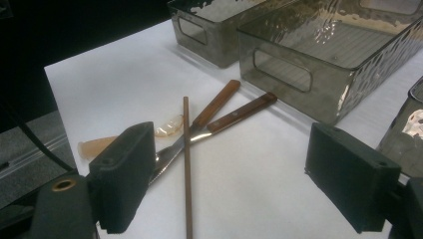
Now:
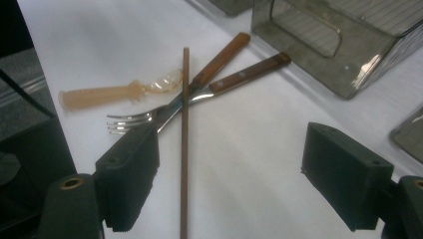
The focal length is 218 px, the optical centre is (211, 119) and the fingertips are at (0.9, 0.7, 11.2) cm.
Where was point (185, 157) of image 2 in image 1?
[189, 191]
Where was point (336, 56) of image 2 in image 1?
[312, 90]
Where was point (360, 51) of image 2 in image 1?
[329, 83]
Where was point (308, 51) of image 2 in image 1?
[290, 89]
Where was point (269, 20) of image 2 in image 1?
[254, 68]
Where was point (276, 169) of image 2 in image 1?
[273, 194]
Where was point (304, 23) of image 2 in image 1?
[283, 67]
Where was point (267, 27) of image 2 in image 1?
[253, 73]
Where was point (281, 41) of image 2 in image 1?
[267, 83]
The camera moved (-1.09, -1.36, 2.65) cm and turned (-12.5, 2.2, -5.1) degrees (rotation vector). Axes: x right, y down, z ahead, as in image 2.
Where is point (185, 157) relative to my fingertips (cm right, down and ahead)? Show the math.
Match in image 1: (189, 191)
Lens distortion: small
With the camera's turn undone = (189, 191) rotated by (12.5, -2.2, 5.1) degrees = (178, 139)
Parallax in y = 139 - 157 = -18 px
Pixels from centre = 139 - 119 = 20 px
Depth = (focal length * move down - pixels from centre * move ahead) / parallax = (218 * (-1.36) - 20 * 2.65) / (-18) = (-296.48 - 53) / (-18) = -349.48 / (-18) = 19.4 cm
Right of the camera = (x - centre x) * depth / focal length = (185 - 211) * 19.4 / 218 = -2.3 cm
Down from the camera = (y - centre y) * depth / focal length = (157 - 119) * 19.4 / 218 = 3.4 cm
Offset = (right, down, depth) - fingertips = (-2.3, 3.4, 19.4) - (0.9, 0.7, 11.2) = (-3.2, 2.7, 8.2) cm
Between the fingers? no
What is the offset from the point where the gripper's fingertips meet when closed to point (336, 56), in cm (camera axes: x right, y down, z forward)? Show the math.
Match in image 1: (312, 90)
Lens distortion: small
With the camera's turn undone = (312, 90) rotated by (12.5, -2.2, 5.1) degrees = (311, 50)
Parallax in x = 311 - 336 = -25 px
Pixels from centre = 311 - 211 = 100 px
Depth = (focal length * move right - pixels from centre * move ahead) / parallax = (218 * (-1.09) - 100 * 2.65) / (-25) = (-237.62 - 265) / (-25) = -502.62 / (-25) = 20.1 cm
Right of the camera: about 11.7 cm
Down from the camera: about -5.9 cm
Offset = (right, down, depth) - fingertips = (11.7, -5.9, 20.1) - (0.9, 0.7, 11.2) = (10.8, -6.6, 8.9) cm
Between the fingers? no
